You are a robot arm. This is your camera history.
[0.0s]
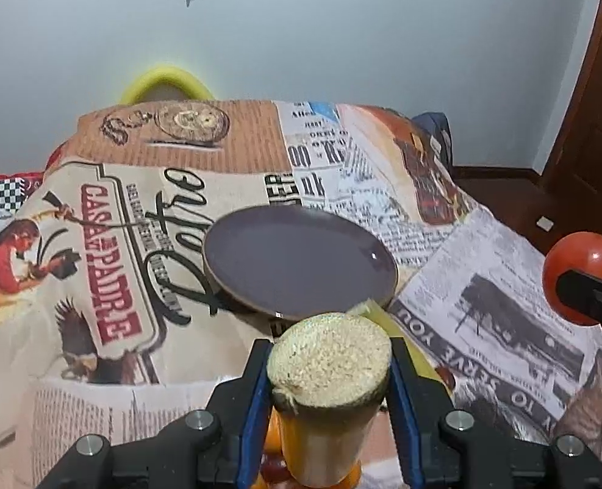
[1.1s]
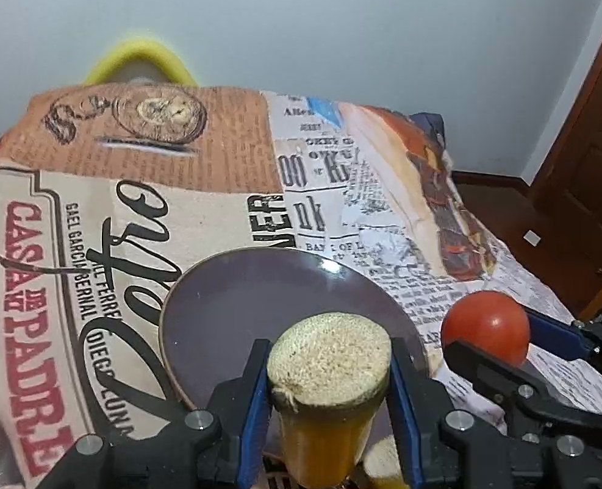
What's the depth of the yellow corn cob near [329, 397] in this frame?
About 9.3 centimetres

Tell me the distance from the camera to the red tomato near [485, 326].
About 15.7 centimetres

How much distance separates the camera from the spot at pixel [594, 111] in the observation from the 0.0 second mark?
About 148.2 centimetres

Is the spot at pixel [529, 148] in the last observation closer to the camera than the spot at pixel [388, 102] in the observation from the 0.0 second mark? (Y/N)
N

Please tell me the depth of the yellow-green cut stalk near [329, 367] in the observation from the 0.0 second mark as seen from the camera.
About 10.0 centimetres

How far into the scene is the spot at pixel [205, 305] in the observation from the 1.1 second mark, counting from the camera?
About 26.3 centimetres

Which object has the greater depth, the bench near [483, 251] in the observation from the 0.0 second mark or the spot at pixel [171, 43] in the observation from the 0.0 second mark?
The spot at pixel [171, 43] in the observation from the 0.0 second mark

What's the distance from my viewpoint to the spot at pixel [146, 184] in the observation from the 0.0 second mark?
About 46.4 centimetres

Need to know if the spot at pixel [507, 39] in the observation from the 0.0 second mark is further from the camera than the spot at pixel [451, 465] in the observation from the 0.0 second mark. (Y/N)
Y

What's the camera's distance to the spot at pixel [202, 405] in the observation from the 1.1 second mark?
About 19.0 centimetres

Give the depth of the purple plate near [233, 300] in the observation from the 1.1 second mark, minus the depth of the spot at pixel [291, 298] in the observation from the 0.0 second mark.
-5.5 centimetres

